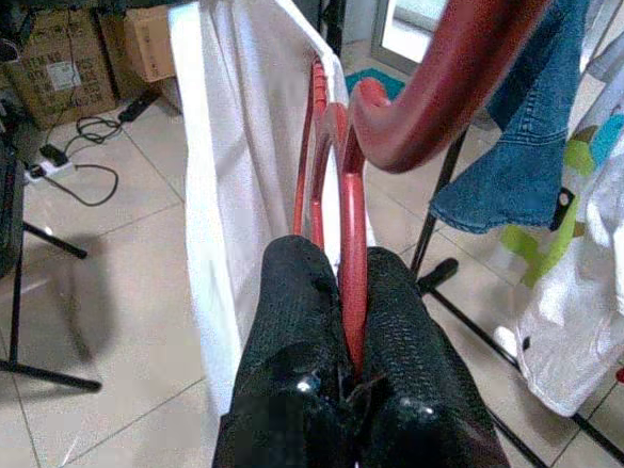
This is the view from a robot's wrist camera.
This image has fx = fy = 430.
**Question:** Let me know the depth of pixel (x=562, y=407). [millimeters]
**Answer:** About 725 millimeters.

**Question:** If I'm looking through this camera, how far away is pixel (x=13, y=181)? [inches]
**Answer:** Roughly 31.7 inches from the viewpoint.

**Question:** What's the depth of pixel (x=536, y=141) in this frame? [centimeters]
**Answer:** Pixel (x=536, y=141) sits about 47.7 centimeters away.

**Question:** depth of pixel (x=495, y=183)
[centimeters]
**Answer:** It's roughly 50.6 centimeters from the lens.

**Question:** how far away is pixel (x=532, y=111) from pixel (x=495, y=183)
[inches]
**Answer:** About 3.5 inches, straight-line.

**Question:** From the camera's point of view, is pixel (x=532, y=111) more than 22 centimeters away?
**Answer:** yes

